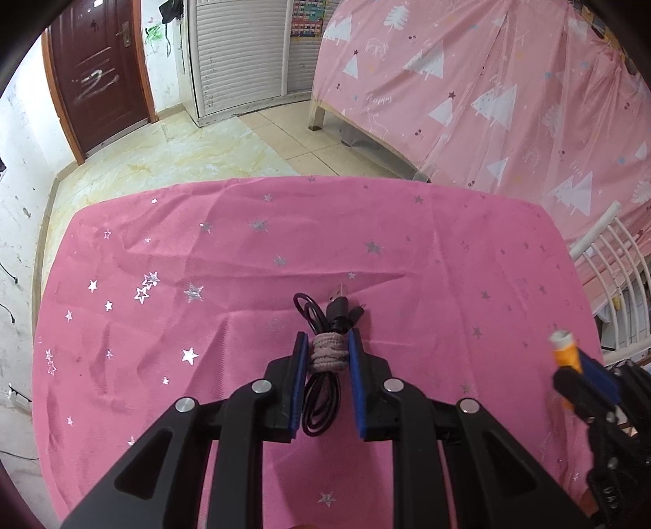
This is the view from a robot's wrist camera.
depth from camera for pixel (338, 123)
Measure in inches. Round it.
roughly 62 inches
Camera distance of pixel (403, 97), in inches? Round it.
roughly 37 inches
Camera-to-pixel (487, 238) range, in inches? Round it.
roughly 7 inches
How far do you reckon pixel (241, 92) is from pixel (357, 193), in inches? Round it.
roughly 79 inches
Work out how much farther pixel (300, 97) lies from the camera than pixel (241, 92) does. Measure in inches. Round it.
roughly 13 inches
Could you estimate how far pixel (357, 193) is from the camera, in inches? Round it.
roughly 7 inches
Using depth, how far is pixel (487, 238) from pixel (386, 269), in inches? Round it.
roughly 4 inches
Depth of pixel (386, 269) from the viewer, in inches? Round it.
roughly 6 inches
